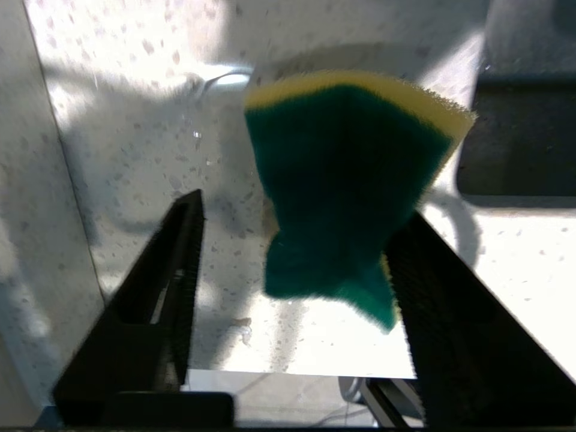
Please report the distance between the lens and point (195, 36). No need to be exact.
about 0.14 m
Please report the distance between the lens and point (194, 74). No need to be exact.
about 0.15 m
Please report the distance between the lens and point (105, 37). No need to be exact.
about 0.14 m
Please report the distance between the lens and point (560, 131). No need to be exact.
about 0.16 m
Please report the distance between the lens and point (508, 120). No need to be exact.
about 0.16 m
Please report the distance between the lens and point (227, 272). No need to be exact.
about 0.19 m
